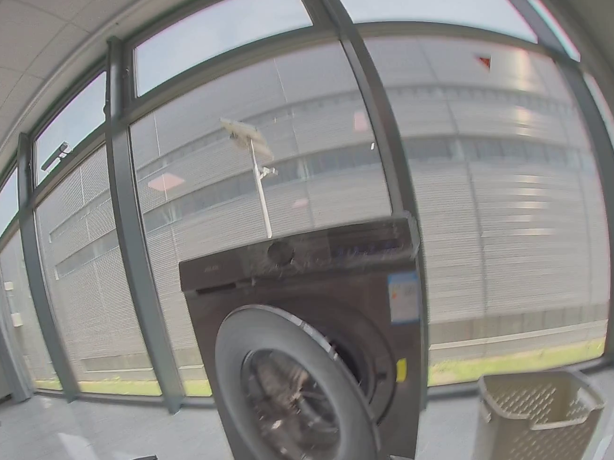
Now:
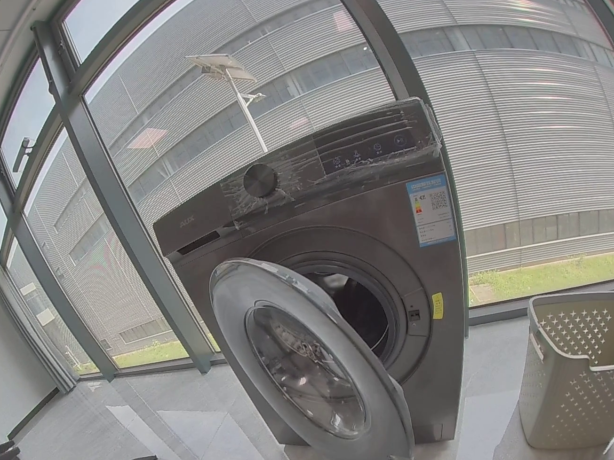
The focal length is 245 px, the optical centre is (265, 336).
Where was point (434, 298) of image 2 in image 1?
[399, 364]
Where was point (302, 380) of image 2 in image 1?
[277, 424]
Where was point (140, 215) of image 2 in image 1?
[148, 250]
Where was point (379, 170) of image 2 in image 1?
[370, 262]
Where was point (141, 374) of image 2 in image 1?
[104, 402]
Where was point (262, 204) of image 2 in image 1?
[277, 270]
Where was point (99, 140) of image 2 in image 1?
[132, 170]
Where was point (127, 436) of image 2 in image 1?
[79, 459]
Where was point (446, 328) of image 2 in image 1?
[407, 390]
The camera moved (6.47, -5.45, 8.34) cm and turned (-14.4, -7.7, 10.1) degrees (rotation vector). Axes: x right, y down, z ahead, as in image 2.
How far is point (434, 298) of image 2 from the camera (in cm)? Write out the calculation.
In image 1: (399, 364)
Lens distortion: too large to triangulate
Estimated depth ≈ 39.8 cm
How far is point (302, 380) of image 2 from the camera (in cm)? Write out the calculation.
In image 1: (277, 424)
Lens distortion: small
With the camera's turn undone = (277, 424) rotated by (14.4, 7.7, -10.1) degrees = (318, 354)
Shift in y = 354 − 380 = -26 px
Pixels from centre = 354 − 336 = 18 px
Depth = (focal length × move down − pixels from centre × move ahead) / shift = (245 × (-5.45) − 18 × 8.34) / (-26) = (-1335.25 − 150.12) / (-26) = -1485.37 / (-26) = 57.1 cm
